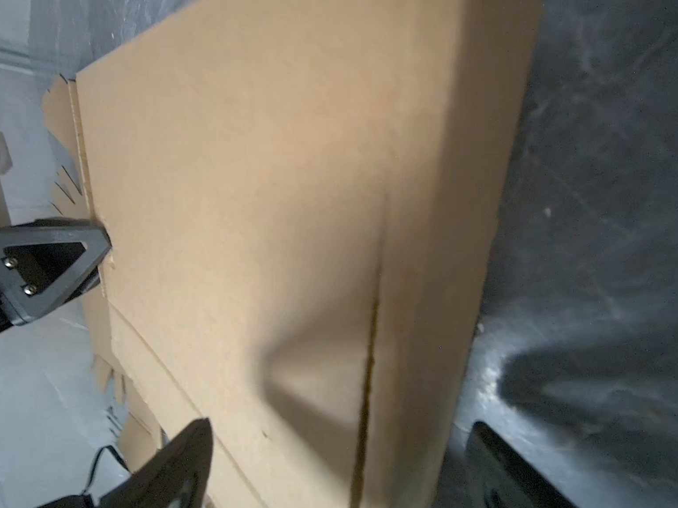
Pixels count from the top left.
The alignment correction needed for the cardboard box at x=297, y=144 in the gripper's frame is 8mm to the left and 80mm up.
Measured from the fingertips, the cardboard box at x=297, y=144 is 81mm away.
